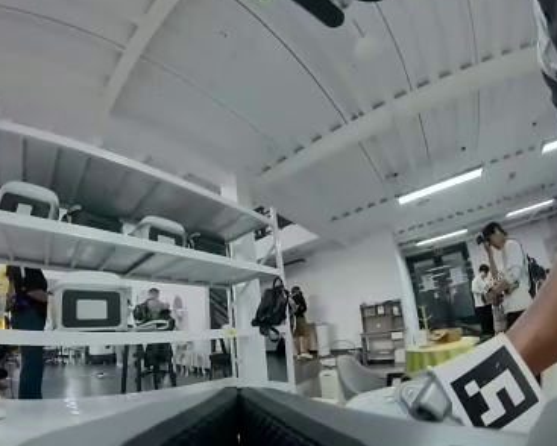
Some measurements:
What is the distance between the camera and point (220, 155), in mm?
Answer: Its depth is about 2619 millimeters.
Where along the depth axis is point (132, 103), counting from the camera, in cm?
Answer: Estimated at 178.0 centimeters.
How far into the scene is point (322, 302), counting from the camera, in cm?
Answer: It's about 488.8 centimeters away.
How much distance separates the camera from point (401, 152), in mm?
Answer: About 2904 millimeters.
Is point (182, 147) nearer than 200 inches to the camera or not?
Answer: yes
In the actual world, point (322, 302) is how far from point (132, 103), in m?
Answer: Somewhere around 4.797 meters.
